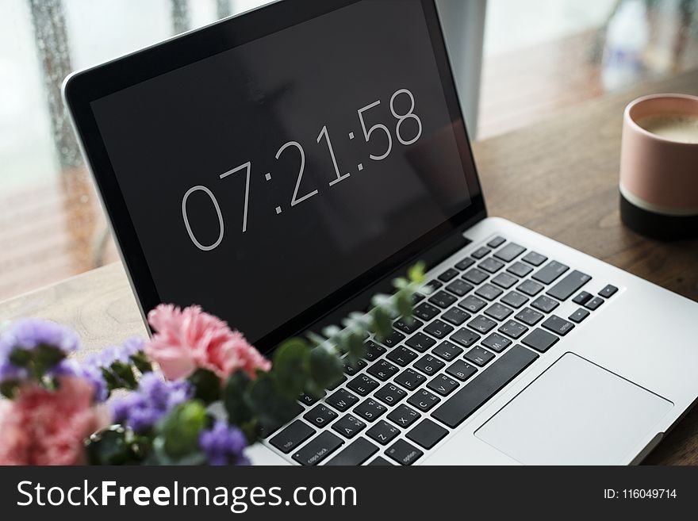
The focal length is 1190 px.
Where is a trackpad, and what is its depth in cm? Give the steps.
Position in the image: (575, 416)
Endpoints: (475, 432), (672, 404)
Size in the image = sqrt((672 - 475)**2 + (432 - 404)**2) = 199 px
Real size ~ 12.3 cm
Distance from the camera = focal length * real size / size in the image = 1190 * 12.3 / 199 = 73.6 cm
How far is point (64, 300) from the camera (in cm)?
88.1
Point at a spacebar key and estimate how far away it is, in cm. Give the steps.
Position in the image: (484, 386)
Endpoints: (440, 421), (529, 350)
Size in the image = sqrt((529 - 440)**2 + (421 - 350)**2) = 114 px
Real size ~ 7.3 cm
Distance from the camera = focal length * real size / size in the image = 1190 * 7.3 / 114 = 76.2 cm
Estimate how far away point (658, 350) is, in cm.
79.5
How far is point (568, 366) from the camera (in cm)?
77.8
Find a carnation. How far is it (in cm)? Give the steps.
Position in the image: (200, 344)
Endpoints: (149, 322), (270, 365)
Size in the image = sqrt((270 - 149)**2 + (365 - 322)**2) = 128 px
Real size ~ 5.8 cm
Distance from the camera = focal length * real size / size in the image = 1190 * 5.8 / 128 = 53.9 cm
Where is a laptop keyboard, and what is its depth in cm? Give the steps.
Position in the image: (442, 358)
Endpoints: (299, 462), (568, 267)
Size in the image = sqrt((568 - 299)**2 + (462 - 267)**2) = 332 px
Real size ~ 21.7 cm
Distance from the camera = focal length * real size / size in the image = 1190 * 21.7 / 332 = 77.8 cm
